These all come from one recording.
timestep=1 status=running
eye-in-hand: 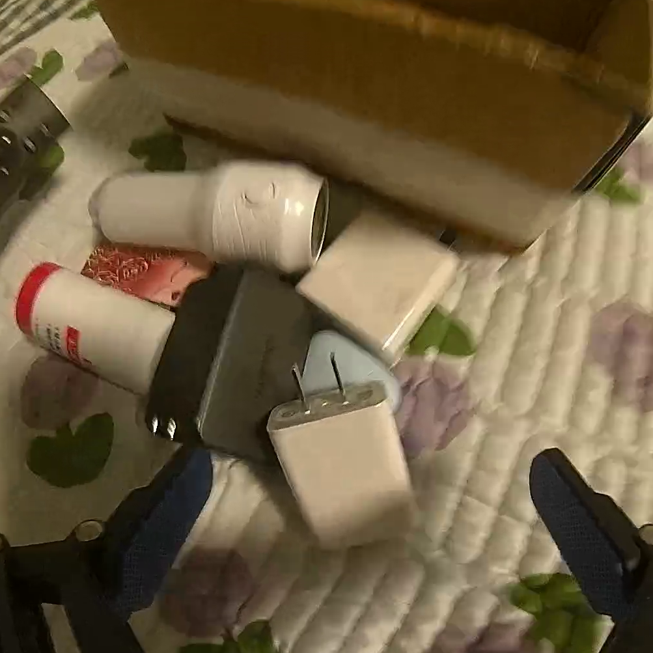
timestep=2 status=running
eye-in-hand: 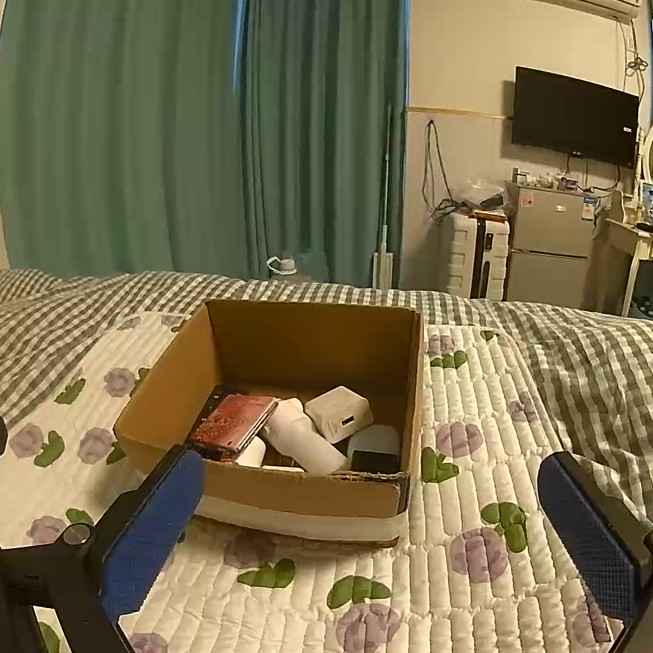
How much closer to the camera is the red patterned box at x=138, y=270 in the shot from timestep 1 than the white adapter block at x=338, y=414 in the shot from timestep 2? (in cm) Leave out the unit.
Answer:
19.8
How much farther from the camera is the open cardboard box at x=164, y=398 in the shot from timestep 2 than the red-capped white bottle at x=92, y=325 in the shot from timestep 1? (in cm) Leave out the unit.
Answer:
19.2
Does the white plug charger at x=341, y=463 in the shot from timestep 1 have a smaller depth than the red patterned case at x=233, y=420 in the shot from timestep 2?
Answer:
yes
